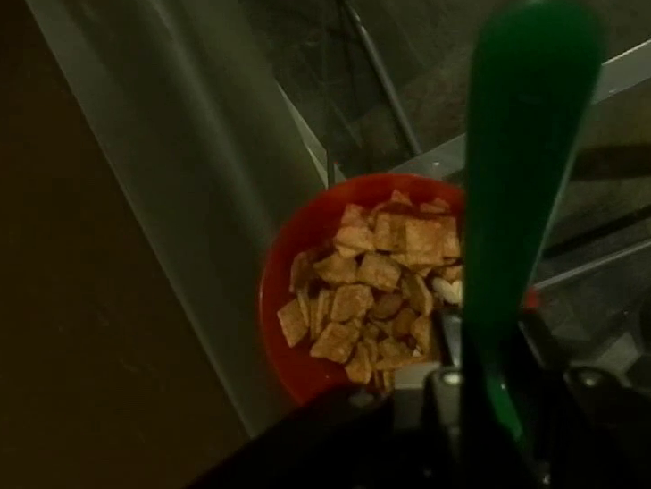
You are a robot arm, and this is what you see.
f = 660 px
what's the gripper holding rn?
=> a green plastic utensil
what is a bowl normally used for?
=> It's used to hold food for serving or eating.
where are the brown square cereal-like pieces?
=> in the red bowl
The red bowl at (x=313, y=221): more than 600 mm from the lens or not? (yes/no)
=> No.
What is the depth value of the green spoon at (x=521, y=145)?
=> 115 mm.
What is the distance between the green spoon at (x=521, y=145) and the red bowl at (x=313, y=221), measured point to point?
=> 177 mm.
